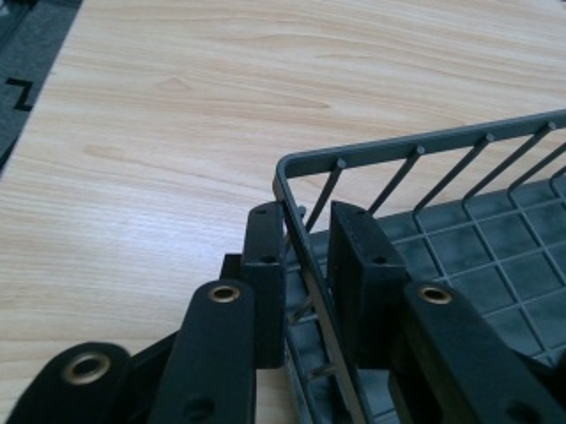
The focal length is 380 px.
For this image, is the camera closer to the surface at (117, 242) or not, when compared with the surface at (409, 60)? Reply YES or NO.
YES
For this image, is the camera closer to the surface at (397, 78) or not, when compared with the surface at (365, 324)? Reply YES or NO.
NO
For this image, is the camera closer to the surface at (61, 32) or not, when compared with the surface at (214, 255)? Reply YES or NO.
NO
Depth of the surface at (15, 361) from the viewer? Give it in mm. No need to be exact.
About 161 mm
